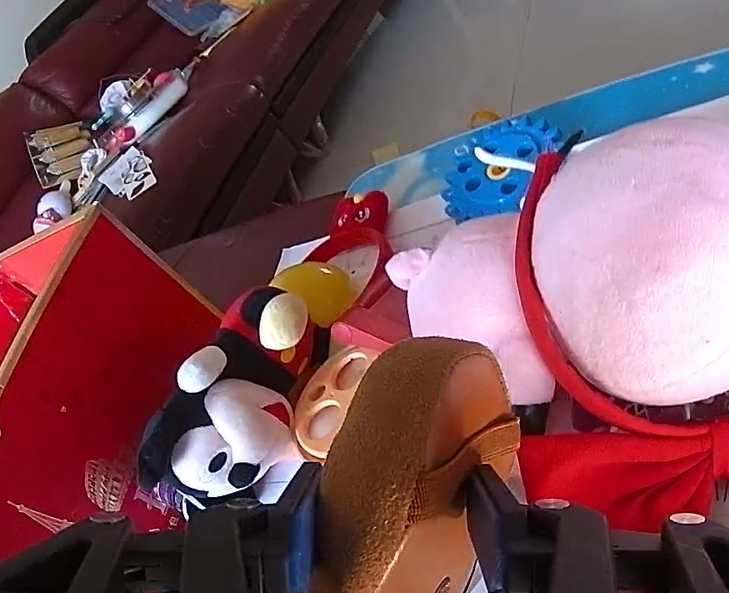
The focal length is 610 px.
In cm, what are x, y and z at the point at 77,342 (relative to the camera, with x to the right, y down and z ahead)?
(-23.0, 3.4, 46.2)

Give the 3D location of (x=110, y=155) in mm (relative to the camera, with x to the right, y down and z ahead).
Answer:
(-717, -401, 1626)

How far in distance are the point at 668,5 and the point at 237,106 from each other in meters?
1.221

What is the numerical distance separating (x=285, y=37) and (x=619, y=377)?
71.98 inches

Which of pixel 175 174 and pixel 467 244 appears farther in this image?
pixel 175 174

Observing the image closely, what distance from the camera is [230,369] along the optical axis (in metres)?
0.431

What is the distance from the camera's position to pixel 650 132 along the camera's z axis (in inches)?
8.73

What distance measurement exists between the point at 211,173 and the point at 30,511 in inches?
46.14

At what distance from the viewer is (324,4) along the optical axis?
1958 mm

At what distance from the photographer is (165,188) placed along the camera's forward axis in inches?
54.10

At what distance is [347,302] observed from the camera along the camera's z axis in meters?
0.535

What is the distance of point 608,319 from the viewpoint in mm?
211

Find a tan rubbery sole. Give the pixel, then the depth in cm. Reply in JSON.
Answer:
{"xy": [409, 456], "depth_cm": 11.6}

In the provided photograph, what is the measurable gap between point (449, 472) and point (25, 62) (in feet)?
7.894

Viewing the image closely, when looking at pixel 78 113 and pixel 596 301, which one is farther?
pixel 78 113

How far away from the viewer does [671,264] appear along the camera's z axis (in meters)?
0.194

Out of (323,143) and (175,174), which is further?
(323,143)

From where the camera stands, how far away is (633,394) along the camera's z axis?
0.711 feet
